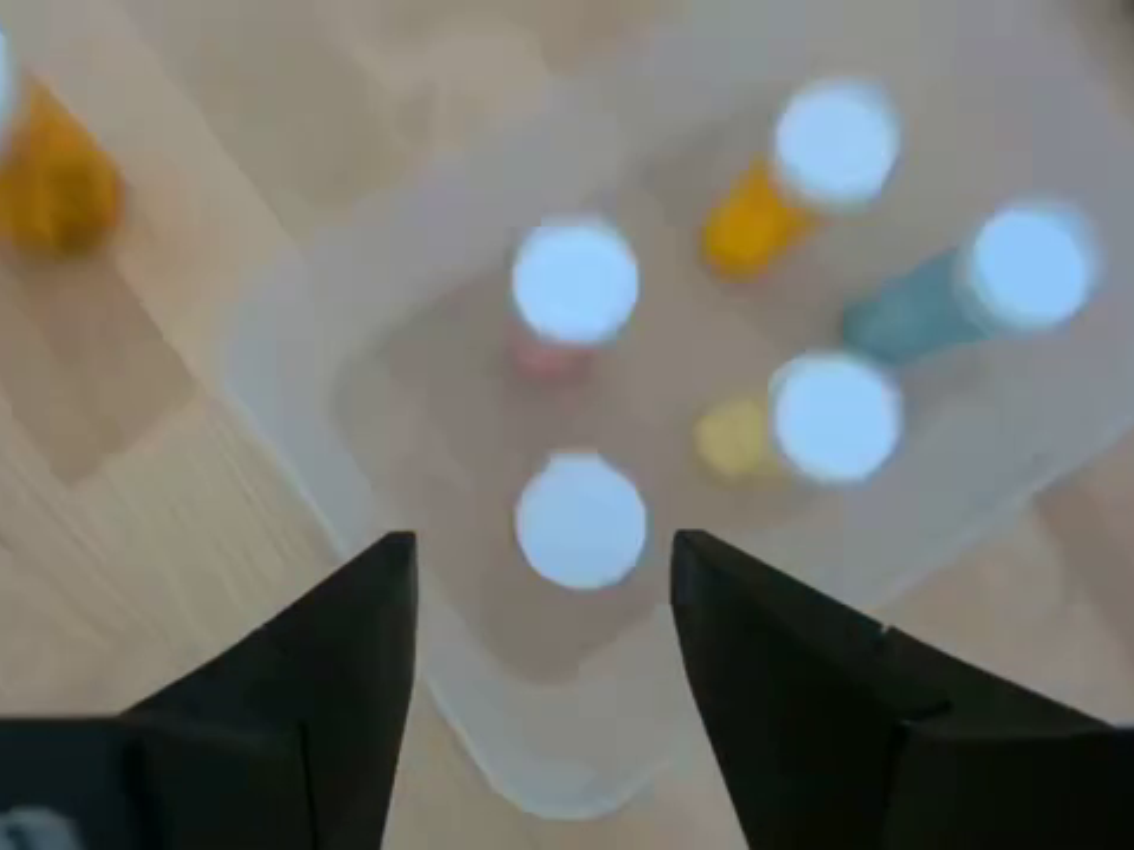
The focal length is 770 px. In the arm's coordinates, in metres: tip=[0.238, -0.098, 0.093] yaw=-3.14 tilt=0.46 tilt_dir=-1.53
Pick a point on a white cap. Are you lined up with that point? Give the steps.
White cap: at (584, 518)
Going straight down, the gripper lands at: (527, 544)
Error right in the picture ~ 0.012 m
Error up in the picture ~ 0.005 m
Picture right, in the arm's axes = (cos(yaw), sin(yaw)) = (cos(-3.14), sin(-3.14)) = (-1.000, -0.002)
Picture up, in the arm's axes = (-sin(yaw), cos(yaw)) = (0.002, -1.000)
Move = error right * picture right + error up * picture up = 0.012 * (-1.000, -0.002) + 0.005 * (0.002, -1.000) = (-0.012, -0.005) m
Target = tip + move = (0.238, -0.098) + (-0.012, -0.005) = (0.226, -0.103) m
Distance to move = sqrt((-0.012)**2 + (-0.005)**2) = 0.013 m
Lined up (within 0.02 m)? 0.013 < 0.02, so yes
